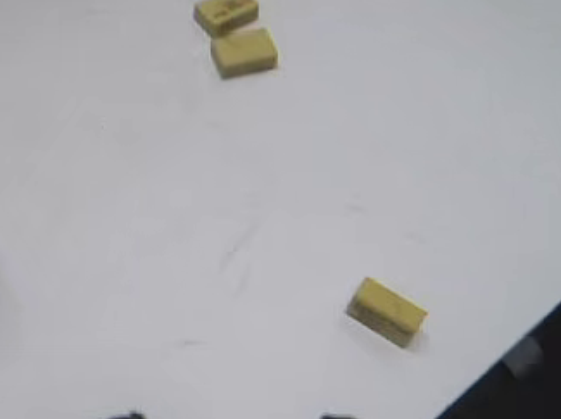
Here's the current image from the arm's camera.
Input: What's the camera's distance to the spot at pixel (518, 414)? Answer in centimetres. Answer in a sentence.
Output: In this image, the depth of the spot at pixel (518, 414) is roughly 107.9 cm.
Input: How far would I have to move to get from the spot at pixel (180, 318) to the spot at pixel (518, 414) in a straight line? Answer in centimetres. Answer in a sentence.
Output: The estimated distance from the spot at pixel (518, 414) to the spot at pixel (180, 318) is 81.3 cm.
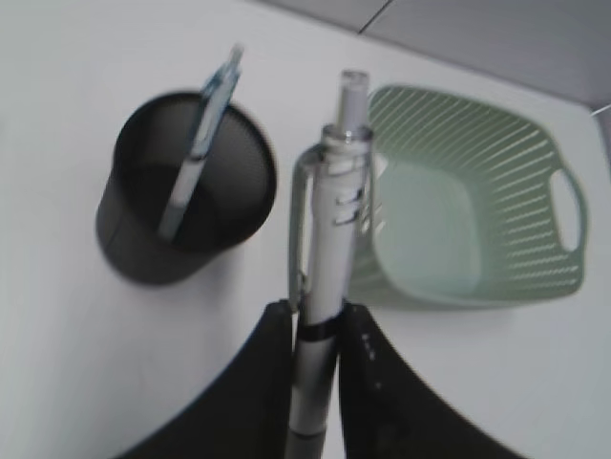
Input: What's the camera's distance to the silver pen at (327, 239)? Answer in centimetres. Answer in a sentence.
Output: In this image, the depth of the silver pen at (327, 239) is roughly 10.1 cm.
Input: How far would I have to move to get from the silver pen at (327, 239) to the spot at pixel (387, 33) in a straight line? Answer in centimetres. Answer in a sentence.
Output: The estimated distance from the spot at pixel (387, 33) to the silver pen at (327, 239) is 41.2 cm.
